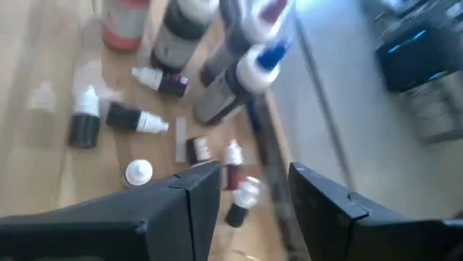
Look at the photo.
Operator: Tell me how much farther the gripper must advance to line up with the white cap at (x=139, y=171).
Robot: To be level with the white cap at (x=139, y=171), the gripper must still advance 6.0 cm.
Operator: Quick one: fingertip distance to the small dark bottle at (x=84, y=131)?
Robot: The distance separating the small dark bottle at (x=84, y=131) from the fingertips is 14.6 cm.
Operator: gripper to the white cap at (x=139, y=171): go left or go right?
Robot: To center on the white cap at (x=139, y=171), the arm must translate left.
